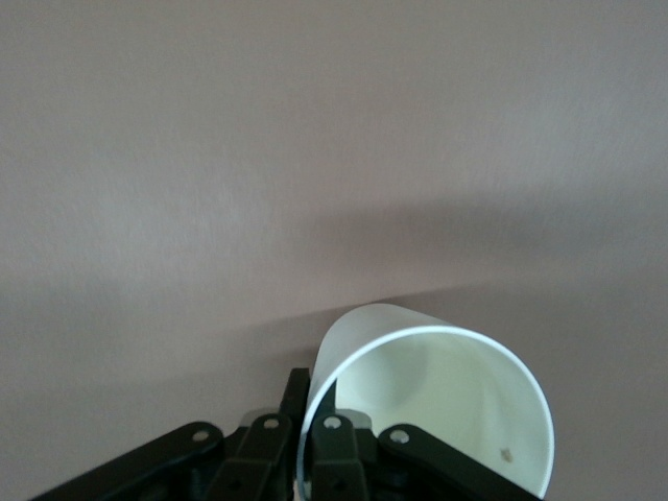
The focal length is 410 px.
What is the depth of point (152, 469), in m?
0.097
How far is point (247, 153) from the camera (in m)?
0.199
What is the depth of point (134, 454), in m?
0.104
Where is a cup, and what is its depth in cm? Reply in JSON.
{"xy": [404, 365], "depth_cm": 20.4}
